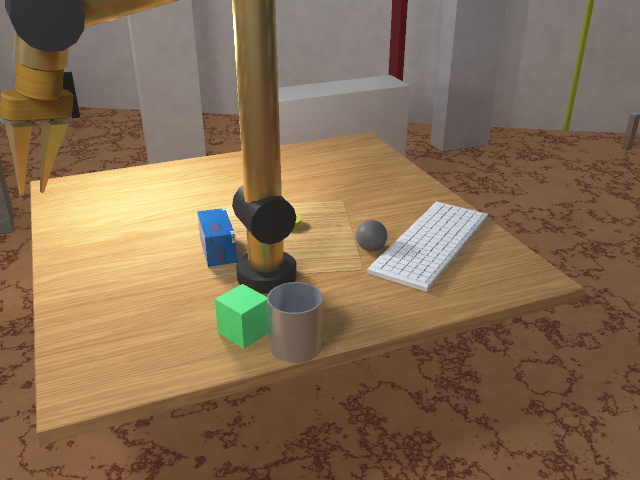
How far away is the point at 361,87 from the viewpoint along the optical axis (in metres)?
2.60

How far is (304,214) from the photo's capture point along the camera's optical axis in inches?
59.86

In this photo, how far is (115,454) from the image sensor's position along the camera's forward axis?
66.30 inches

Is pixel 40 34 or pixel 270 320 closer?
pixel 40 34

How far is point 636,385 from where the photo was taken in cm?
191.0

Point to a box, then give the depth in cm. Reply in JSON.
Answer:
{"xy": [217, 237], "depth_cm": 128.9}

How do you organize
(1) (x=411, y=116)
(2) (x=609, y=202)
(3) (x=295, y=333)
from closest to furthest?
(3) (x=295, y=333)
(2) (x=609, y=202)
(1) (x=411, y=116)

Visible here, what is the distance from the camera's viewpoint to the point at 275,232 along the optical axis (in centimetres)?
118.1

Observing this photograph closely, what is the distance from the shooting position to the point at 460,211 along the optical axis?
149.7 cm

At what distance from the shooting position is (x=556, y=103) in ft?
12.34

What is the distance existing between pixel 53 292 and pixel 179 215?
37.0 cm

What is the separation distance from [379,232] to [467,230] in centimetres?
21.8

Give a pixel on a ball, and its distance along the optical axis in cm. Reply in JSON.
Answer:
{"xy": [371, 235], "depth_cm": 133.0}

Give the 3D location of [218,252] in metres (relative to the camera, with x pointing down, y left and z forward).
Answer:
(0.025, 0.206, 1.306)

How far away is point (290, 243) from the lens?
1.40m

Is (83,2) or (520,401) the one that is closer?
(83,2)

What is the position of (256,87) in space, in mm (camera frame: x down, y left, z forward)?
(-250, 104, 1057)

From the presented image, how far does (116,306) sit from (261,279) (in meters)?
0.27

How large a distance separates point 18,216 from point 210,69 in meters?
1.60
